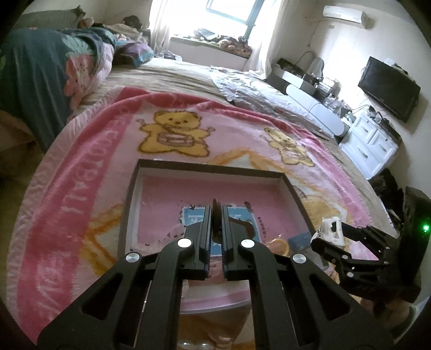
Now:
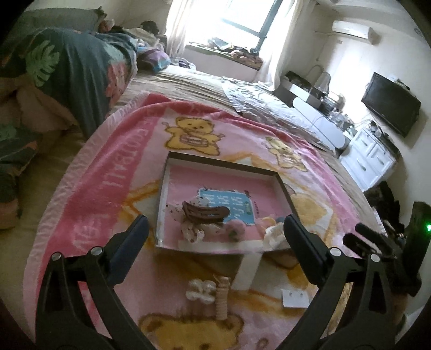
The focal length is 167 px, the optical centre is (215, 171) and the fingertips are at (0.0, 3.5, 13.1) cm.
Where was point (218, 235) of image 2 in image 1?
[211, 277]
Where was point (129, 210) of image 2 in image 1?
[91, 247]
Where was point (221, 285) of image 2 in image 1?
[221, 345]
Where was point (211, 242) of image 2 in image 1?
[203, 286]
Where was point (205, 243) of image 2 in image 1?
[194, 288]
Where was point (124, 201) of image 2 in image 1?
[85, 234]
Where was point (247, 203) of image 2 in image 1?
[249, 221]
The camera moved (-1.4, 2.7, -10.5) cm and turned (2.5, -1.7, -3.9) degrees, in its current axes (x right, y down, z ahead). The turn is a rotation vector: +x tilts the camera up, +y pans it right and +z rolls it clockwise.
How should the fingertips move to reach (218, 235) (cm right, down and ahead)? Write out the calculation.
In image 1: (211, 277)
Lens distortion: too large to triangulate
Depth ≈ 27.1 cm
Right of the camera ≈ 0.5 cm
Down from the camera ≈ 11.1 cm
Offset = (right, down, depth) − fingertips = (0.5, 11.1, 27.1) − (0.0, 3.5, 13.1) = (0.5, 7.6, 14.0) cm
Is that point where the fingertips would close? no
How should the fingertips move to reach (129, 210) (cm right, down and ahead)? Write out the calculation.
In image 1: (91, 247)
Lens distortion: too large to triangulate
Depth ≈ 26.8 cm
Right of the camera ≈ -15.6 cm
Down from the camera ≈ 7.1 cm
Offset = (right, down, depth) − fingertips = (-15.6, 7.1, 26.8) − (0.0, 3.5, 13.1) = (-15.6, 3.6, 13.7) cm
Is that point where the fingertips would close? no
